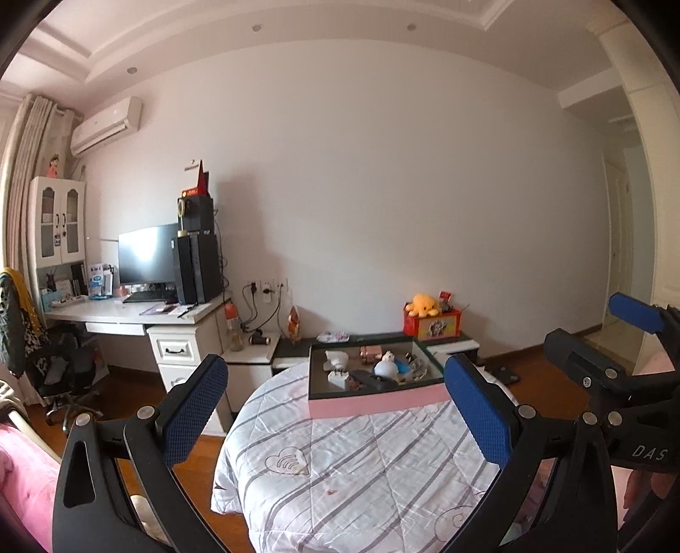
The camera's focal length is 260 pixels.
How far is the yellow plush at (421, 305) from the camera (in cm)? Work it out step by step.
Actual size ≈ 19.2 cm
Endpoints: (405, 308), (437, 303)
Apparent size = √((437 - 405)² + (308 - 303)²) = 32 px
Distance from the camera = focal length · actual size / apparent size = 260 · 19.2 / 32 = 156.0 cm
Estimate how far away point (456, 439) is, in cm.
33.9
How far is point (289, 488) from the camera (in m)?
0.272
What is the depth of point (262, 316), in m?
1.599
